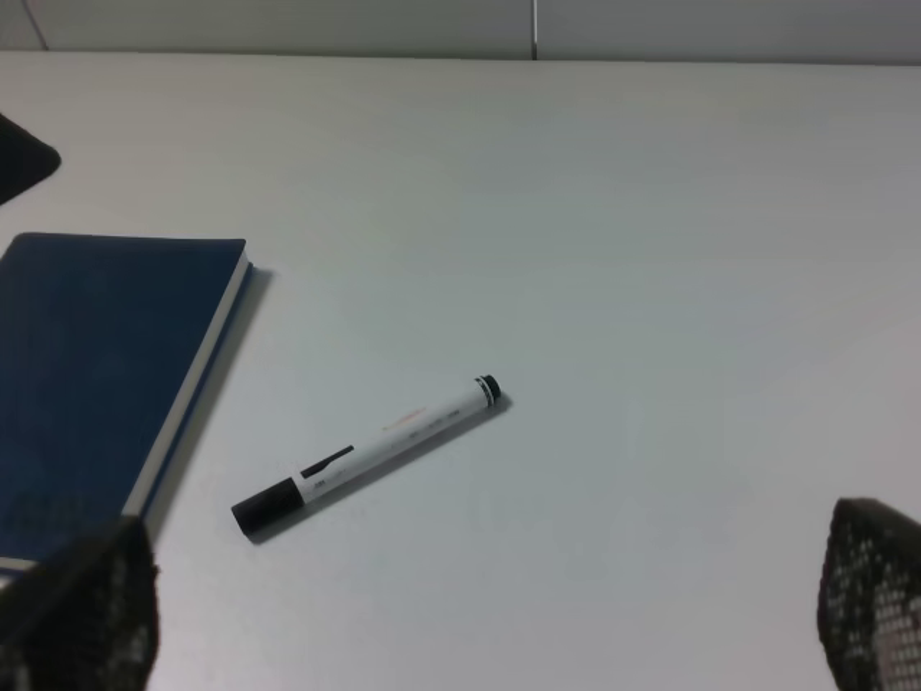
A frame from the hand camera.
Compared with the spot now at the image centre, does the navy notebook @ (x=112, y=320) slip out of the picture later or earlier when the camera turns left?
later
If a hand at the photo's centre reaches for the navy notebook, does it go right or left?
left
